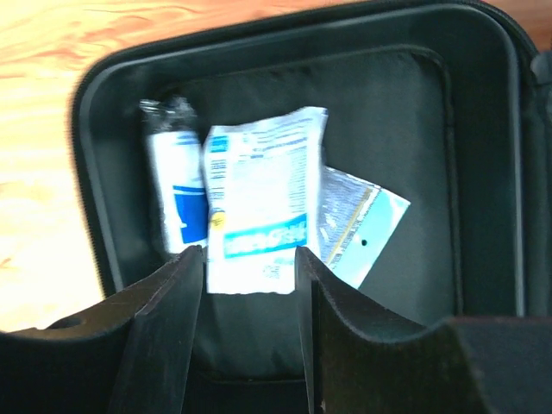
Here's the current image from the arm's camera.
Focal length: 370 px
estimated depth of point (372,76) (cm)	24.8
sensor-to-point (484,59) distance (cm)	19.0
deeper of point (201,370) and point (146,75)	point (201,370)
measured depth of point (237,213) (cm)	23.5
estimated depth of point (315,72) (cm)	25.0
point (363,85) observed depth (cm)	24.9
